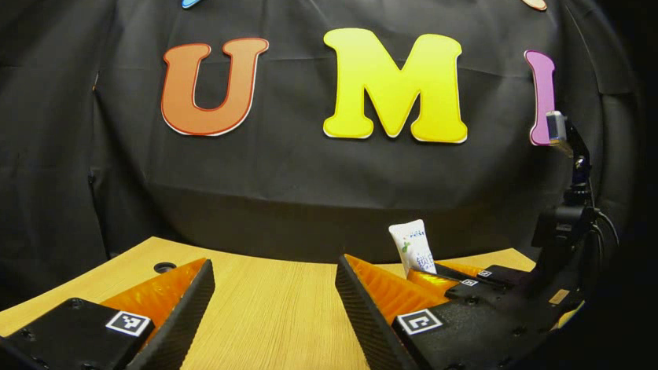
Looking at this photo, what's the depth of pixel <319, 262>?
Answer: 58.1 centimeters
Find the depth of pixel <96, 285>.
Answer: 27.6 centimeters
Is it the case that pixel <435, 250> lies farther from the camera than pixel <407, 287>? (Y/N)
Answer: Y
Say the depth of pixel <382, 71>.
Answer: 51.4 centimeters
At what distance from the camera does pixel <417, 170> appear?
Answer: 55.5 centimeters
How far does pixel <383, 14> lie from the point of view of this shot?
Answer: 48.7 centimeters
